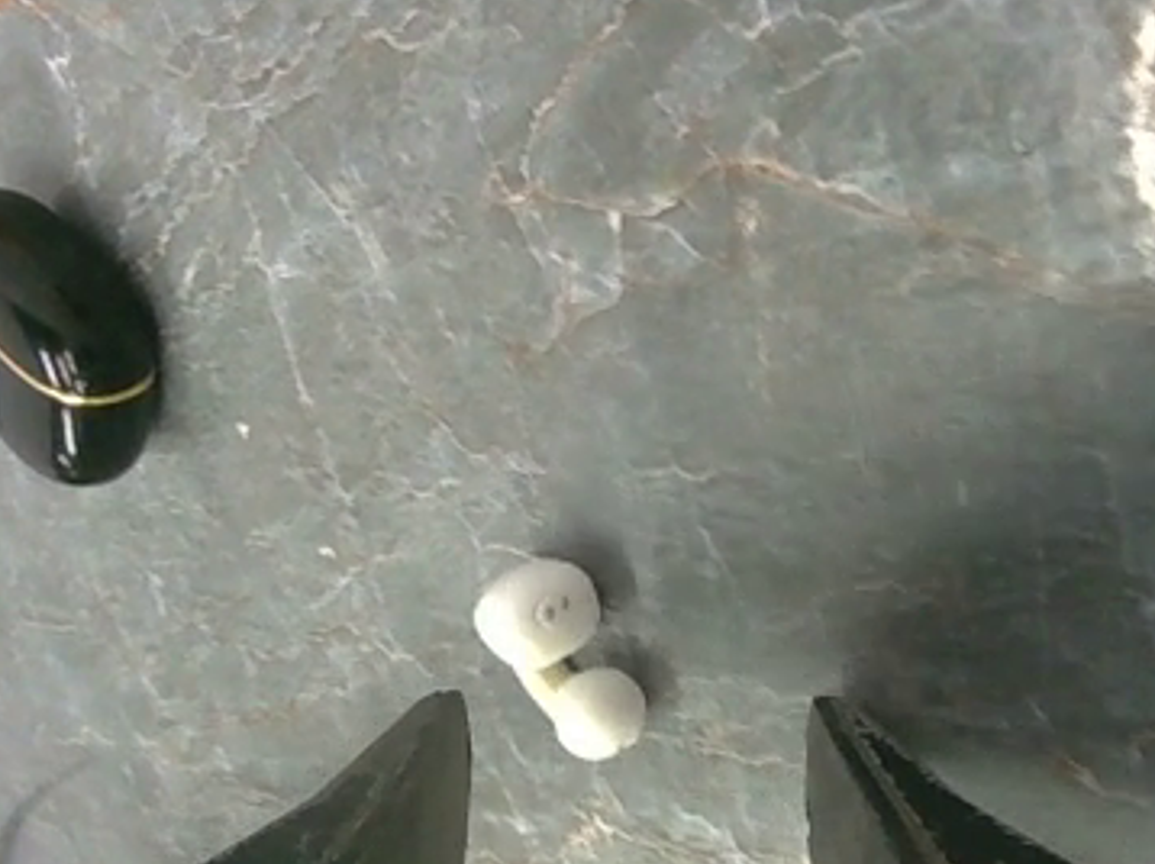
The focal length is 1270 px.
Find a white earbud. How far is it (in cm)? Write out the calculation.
Pixel: (537, 617)
Endpoints: (508, 575), (636, 737)
Size in pixels = sqrt((636 - 508)^2 + (737 - 575)^2) = 206 px
Physical size ≈ 2.8 cm
Distance = focal length * physical size / size in pixels = 1270 * 2.8 / 206 = 17.3 cm
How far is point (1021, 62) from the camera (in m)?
0.108
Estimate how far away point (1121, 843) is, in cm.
13.1
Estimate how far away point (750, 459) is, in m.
0.145
